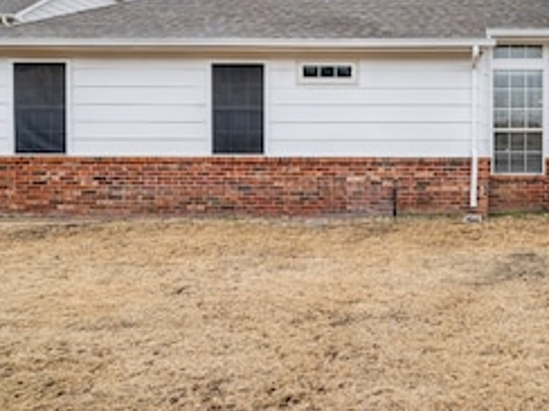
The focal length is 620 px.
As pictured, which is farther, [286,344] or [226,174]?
[226,174]

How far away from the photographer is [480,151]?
963 centimetres

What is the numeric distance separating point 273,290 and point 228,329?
3.45ft

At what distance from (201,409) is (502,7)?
9.52m

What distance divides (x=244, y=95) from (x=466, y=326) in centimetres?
699

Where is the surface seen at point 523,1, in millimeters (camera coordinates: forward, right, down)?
(10556, 4547, -3790)

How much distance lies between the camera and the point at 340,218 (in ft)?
32.1

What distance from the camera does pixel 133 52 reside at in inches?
413

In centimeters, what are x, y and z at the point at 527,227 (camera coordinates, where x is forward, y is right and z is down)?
(807, 347, 33)

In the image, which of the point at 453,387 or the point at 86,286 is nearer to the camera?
the point at 453,387

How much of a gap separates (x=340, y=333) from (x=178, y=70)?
723 centimetres

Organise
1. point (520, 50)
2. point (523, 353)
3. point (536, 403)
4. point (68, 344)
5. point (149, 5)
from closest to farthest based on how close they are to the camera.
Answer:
point (536, 403), point (523, 353), point (68, 344), point (520, 50), point (149, 5)

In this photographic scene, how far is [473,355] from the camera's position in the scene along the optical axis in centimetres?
346

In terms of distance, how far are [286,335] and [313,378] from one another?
81 centimetres

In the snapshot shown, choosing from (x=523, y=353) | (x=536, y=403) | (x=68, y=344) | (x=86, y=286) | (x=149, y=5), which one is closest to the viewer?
(x=536, y=403)

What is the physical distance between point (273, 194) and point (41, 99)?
12.9ft

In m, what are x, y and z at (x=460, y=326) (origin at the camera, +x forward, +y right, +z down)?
(4.03, 1.24, 0.81)

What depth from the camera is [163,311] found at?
16.5 feet

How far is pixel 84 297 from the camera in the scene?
566cm

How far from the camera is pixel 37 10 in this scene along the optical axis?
1971 centimetres

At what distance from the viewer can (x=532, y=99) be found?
31.3 feet

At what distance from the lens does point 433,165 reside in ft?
31.7

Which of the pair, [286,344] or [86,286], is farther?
[86,286]
